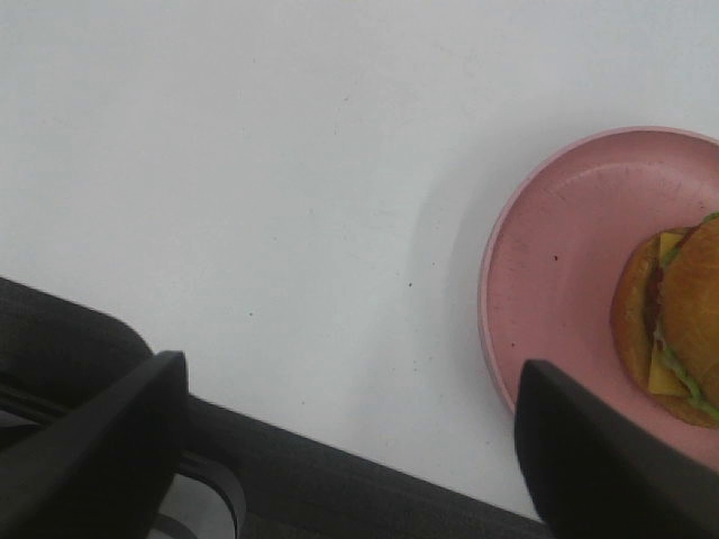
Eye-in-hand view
[INFO] the burger horizontal side vs hand: Right
[INFO] measured fingertip distance to the round pink plate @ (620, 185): 11 inches
[INFO] TCP approach distance the burger: 5 inches
